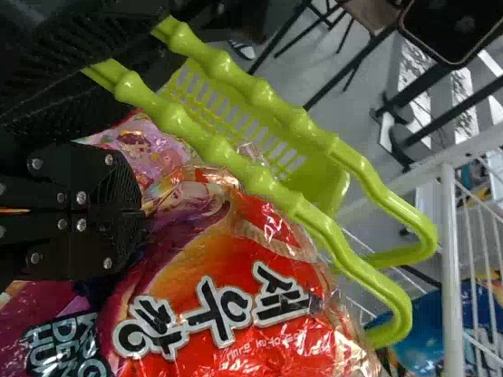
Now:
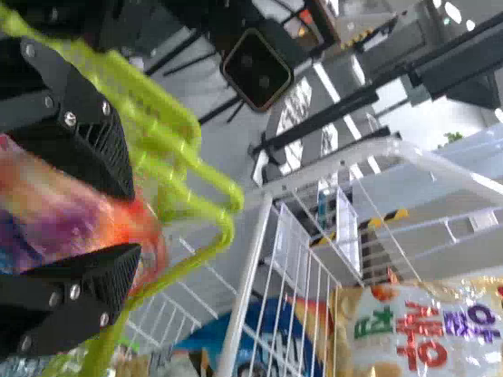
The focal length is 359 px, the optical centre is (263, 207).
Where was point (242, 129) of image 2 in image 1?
[359, 93]
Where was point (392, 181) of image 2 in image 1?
out of view
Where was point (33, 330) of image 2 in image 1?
on the gripper
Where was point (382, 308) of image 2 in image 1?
out of view
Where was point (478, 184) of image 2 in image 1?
out of view
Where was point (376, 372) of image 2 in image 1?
out of view
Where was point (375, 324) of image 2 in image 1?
out of view
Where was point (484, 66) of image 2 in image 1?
out of view
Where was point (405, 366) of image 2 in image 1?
out of view
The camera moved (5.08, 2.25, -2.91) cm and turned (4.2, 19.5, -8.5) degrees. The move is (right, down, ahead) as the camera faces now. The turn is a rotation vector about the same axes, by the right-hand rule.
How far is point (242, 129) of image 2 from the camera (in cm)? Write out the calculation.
Match in image 1: (359, 93)
Lens distortion: small
Without the rotation = (359, 93) rotated by (-4.2, -19.5, 8.5) degrees = (247, 131)
Shift in x = 247 - 242 = 5 px, too small to triangulate
Depth by eye ~ 256.6 cm
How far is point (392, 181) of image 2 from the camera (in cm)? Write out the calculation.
Match in image 1: out of view, so can't triangulate
Depth by eye ~ 241.6 cm
